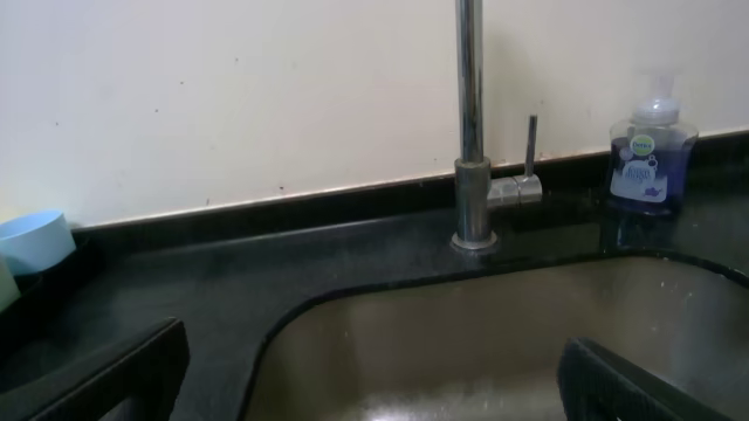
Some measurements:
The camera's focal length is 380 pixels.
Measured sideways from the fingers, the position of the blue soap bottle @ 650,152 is 29.5 cm to the right.
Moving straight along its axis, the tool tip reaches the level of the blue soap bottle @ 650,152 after 33.3 cm.
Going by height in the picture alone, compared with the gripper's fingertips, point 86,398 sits lower.
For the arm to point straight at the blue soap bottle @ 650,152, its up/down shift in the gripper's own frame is 6.1 cm down.
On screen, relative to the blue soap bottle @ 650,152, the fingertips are lower.
